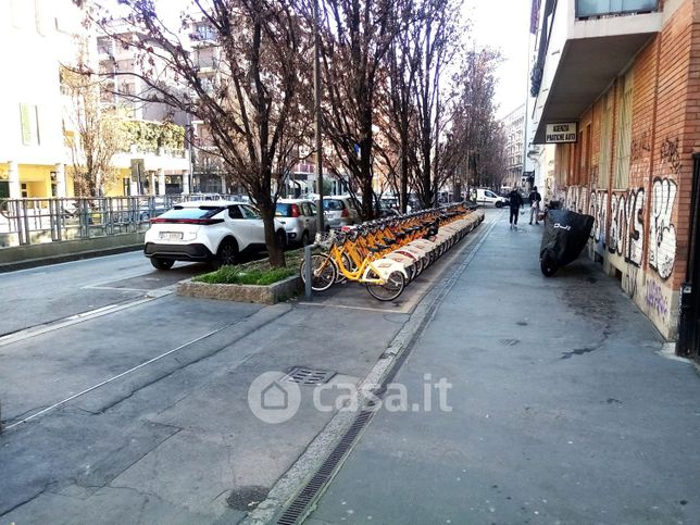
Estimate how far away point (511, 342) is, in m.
6.418
